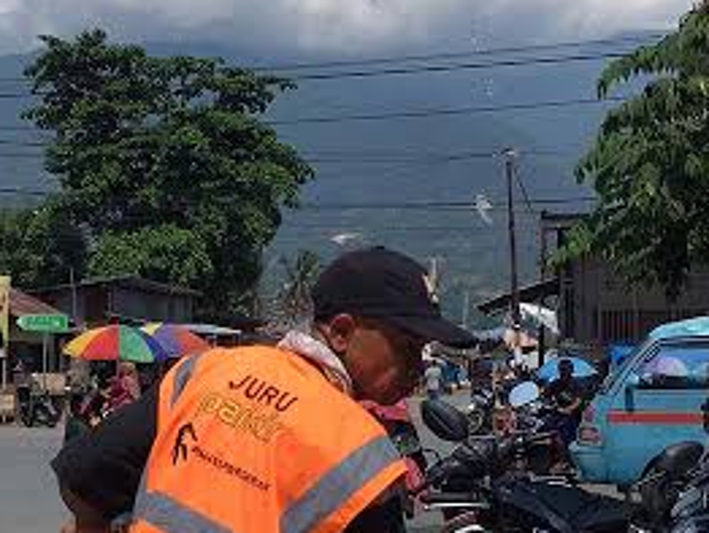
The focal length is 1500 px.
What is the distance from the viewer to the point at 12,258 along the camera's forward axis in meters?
50.3

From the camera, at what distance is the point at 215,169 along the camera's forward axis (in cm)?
4678

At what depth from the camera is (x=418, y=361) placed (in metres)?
2.44

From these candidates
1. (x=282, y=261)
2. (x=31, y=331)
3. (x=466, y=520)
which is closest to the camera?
(x=466, y=520)

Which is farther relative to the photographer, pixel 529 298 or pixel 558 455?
pixel 529 298

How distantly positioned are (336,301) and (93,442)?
0.57 meters

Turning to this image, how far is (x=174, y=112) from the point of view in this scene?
47431 mm

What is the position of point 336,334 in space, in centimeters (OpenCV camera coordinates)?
(-3, 11, 244)

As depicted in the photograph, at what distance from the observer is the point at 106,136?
47.3 metres

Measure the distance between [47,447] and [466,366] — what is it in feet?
77.2

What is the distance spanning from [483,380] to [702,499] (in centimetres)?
3131

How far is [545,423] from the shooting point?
1556 centimetres

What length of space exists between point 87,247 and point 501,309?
67.5ft

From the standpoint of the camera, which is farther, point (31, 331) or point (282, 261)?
point (282, 261)

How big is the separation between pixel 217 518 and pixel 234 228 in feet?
150

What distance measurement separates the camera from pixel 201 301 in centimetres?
4939

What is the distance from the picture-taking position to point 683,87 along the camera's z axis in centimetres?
978

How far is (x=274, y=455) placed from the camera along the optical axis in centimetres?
223

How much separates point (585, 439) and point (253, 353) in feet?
38.4

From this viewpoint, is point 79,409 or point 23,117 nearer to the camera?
point 79,409

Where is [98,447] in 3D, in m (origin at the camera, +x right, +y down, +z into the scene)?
(-0.46, 0.33, 2.67)

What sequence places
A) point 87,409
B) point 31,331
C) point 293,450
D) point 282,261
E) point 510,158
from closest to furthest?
point 293,450 < point 87,409 < point 31,331 < point 510,158 < point 282,261

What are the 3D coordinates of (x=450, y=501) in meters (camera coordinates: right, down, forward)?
(0.40, 0.99, 6.24)
